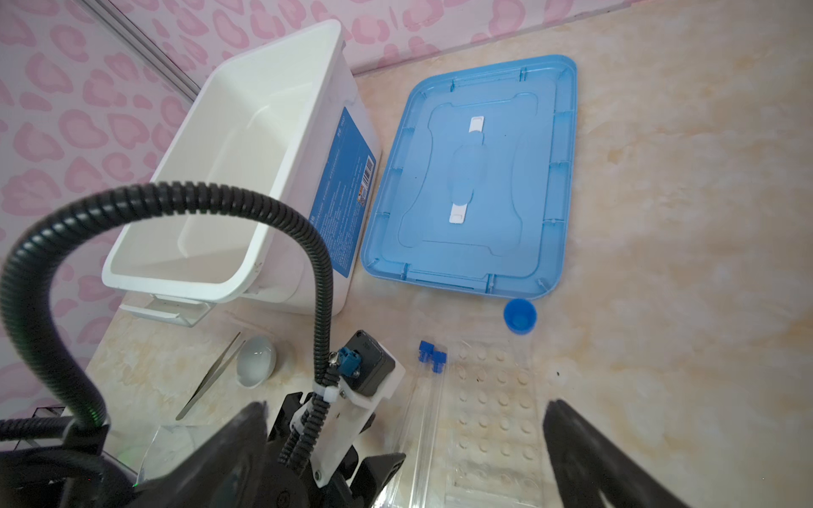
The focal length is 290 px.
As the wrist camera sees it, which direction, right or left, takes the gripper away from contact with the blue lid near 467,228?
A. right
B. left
B. left
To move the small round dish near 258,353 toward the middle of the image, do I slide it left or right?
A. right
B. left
A. right
